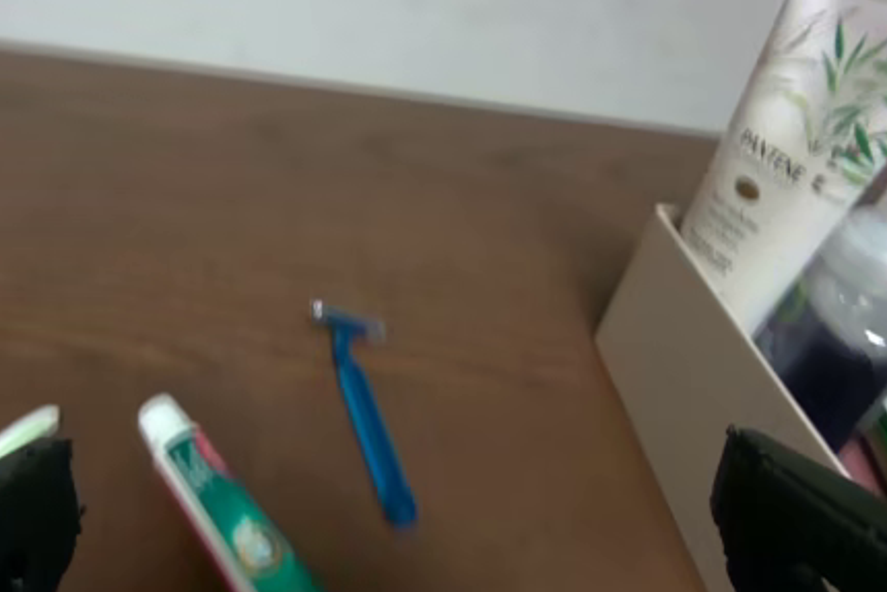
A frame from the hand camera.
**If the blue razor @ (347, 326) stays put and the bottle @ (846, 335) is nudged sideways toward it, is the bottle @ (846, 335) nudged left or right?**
left

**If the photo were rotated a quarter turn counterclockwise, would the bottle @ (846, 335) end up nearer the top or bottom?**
top

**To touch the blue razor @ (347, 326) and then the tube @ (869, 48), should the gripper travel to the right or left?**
right

